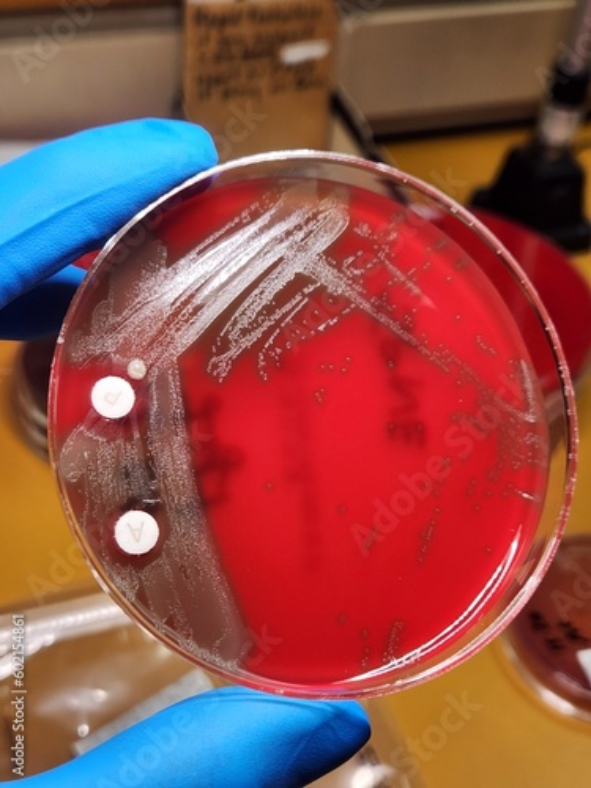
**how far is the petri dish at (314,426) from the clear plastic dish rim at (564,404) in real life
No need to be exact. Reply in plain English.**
The segment joining the clear plastic dish rim at (564,404) and the petri dish at (314,426) has a length of 0.04 m.

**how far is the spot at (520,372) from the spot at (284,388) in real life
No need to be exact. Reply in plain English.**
The segment joining the spot at (284,388) and the spot at (520,372) has a length of 0.04 m.

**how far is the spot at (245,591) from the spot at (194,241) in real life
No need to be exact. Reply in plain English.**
The segment joining the spot at (194,241) and the spot at (245,591) has a length of 0.06 m.

